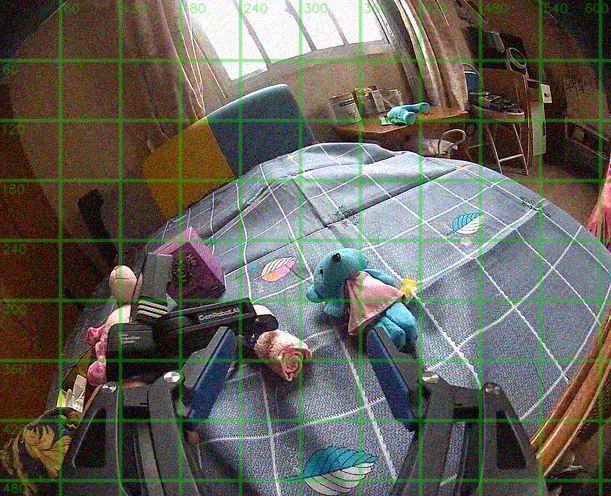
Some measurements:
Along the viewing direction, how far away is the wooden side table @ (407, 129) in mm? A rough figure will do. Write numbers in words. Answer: seven hundred four millimetres
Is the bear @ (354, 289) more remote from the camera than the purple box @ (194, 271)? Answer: no
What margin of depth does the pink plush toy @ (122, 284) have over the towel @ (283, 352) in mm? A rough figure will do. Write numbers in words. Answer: one hundred fifty-three millimetres
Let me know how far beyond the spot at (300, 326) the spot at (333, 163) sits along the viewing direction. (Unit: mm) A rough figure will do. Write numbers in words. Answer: three hundred one millimetres
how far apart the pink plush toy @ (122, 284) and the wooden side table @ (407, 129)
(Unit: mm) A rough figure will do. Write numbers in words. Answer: nine hundred ninety-nine millimetres
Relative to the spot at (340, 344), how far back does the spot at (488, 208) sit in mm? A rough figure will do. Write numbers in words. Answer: forty-eight millimetres
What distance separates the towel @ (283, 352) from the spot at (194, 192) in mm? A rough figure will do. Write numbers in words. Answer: nine hundred six millimetres
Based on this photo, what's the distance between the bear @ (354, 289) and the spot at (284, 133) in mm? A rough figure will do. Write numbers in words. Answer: eight hundred forty-six millimetres
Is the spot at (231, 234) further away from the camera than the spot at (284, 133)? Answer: no
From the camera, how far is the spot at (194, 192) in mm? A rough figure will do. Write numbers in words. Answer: nine hundred four millimetres
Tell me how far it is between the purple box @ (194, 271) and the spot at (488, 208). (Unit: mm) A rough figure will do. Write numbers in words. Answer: five hundred twenty-three millimetres
